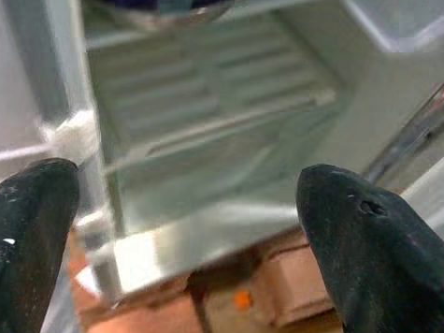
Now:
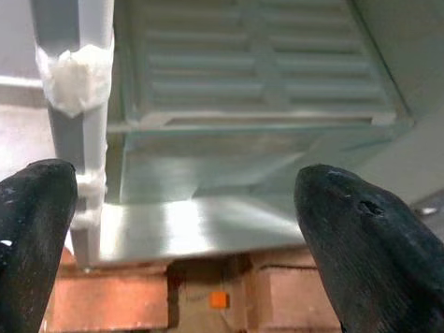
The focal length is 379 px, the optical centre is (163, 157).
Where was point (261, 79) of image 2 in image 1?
[215, 94]
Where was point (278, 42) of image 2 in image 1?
[220, 60]
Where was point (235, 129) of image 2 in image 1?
[206, 141]
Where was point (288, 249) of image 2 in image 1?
[288, 232]
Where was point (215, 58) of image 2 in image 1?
[172, 88]
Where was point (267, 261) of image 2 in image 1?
[273, 249]
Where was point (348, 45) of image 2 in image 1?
[278, 45]
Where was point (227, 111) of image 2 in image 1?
[195, 128]
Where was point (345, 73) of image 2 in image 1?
[282, 69]
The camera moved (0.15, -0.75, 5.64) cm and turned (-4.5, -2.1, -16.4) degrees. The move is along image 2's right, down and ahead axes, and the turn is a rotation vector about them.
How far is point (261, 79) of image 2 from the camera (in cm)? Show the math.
Match in image 1: (215, 94)
Lens distortion: small
With the camera's turn undone = (215, 94) rotated by (4.5, 2.1, 16.4) degrees = (250, 83)
Parallax in x = 250 - 261 = -11 px
Pixels from centre = 250 - 163 = 87 px
Depth = (focal length × move right - pixels from centre × move ahead) / parallax = (379 × 0.15 - 87 × 5.64) / (-11) = (56.85 - 490.68) / (-11) = -433.83 / (-11) = 39.4 cm
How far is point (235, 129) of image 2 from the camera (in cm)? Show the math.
Match in image 1: (206, 141)
Lens distortion: small
With the camera's turn undone = (206, 141) rotated by (4.5, 2.1, 16.4) degrees = (227, 126)
Parallax in x = 227 - 235 = -8 px, too small to triangulate
Estimated depth ≈ 38.3 cm
